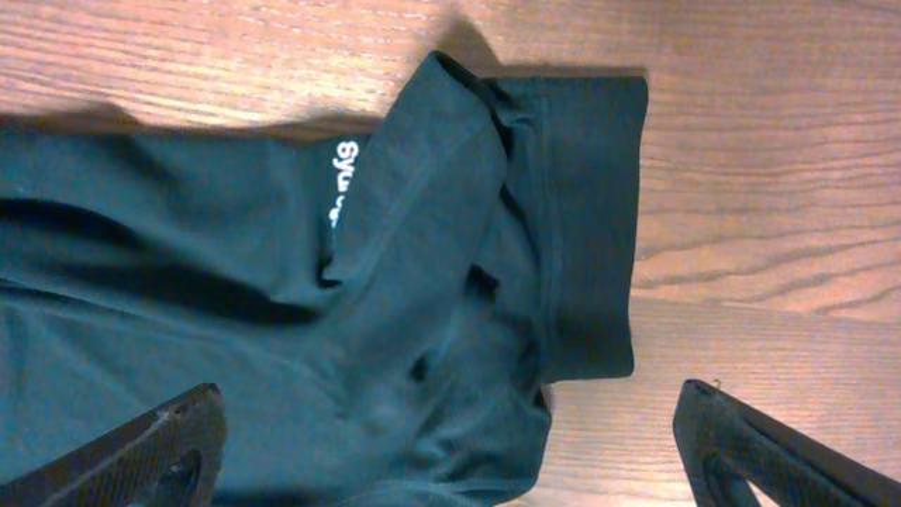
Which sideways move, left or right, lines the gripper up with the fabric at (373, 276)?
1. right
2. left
2

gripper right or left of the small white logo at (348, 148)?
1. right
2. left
1

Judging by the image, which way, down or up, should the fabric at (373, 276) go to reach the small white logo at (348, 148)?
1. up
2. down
1

